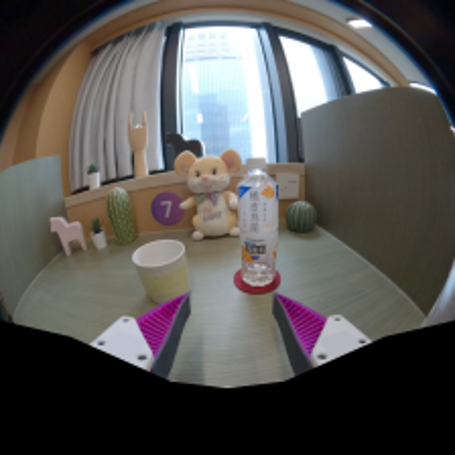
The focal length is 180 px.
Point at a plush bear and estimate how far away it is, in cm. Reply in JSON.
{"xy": [208, 175], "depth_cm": 45.6}
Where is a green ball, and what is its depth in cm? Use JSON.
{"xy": [301, 216], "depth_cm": 49.6}
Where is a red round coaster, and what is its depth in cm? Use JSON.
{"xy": [238, 279], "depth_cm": 33.0}
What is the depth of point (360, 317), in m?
0.187
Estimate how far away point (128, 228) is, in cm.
51.5
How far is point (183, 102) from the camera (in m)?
0.952
